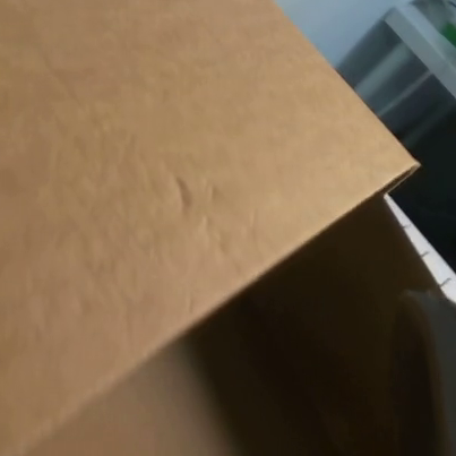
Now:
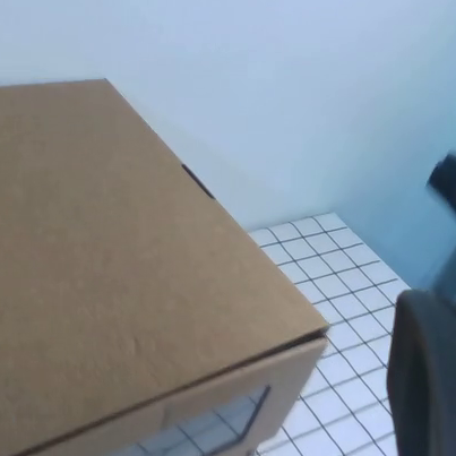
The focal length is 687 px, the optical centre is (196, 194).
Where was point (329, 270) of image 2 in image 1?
hidden
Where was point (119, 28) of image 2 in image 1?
out of view
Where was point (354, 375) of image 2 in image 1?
hidden
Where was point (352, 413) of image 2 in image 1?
hidden
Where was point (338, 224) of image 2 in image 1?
hidden
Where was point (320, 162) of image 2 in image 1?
out of view
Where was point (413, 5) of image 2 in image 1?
out of view
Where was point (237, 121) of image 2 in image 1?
out of view
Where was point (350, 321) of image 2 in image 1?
hidden
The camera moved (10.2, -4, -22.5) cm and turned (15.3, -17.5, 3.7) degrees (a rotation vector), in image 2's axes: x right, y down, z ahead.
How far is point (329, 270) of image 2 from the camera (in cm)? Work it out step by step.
In image 1: hidden, so can't triangulate
Estimated depth: about 99.1 cm
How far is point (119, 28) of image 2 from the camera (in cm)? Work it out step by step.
In image 1: out of view, so can't triangulate
Estimated depth: about 69.0 cm
